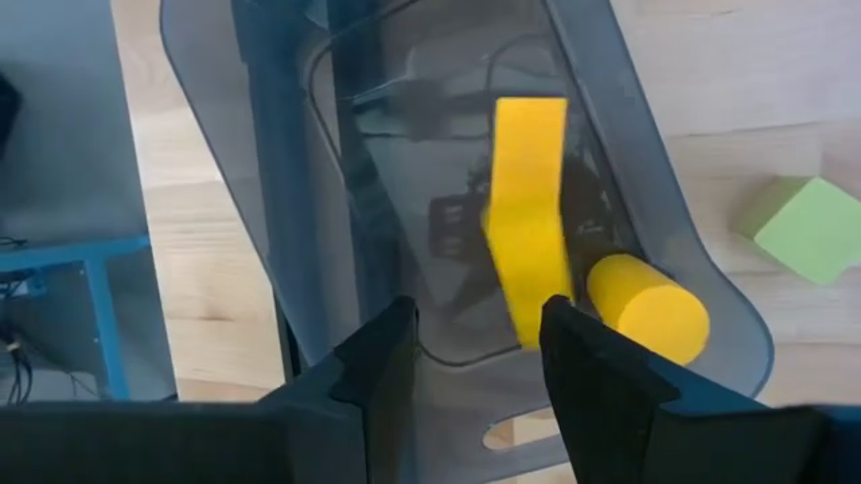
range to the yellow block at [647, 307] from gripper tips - 0.072 metres
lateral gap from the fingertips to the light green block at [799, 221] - right by 0.124 metres
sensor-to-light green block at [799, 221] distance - 0.158 metres
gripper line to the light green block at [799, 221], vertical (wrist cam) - up by 0.010 metres
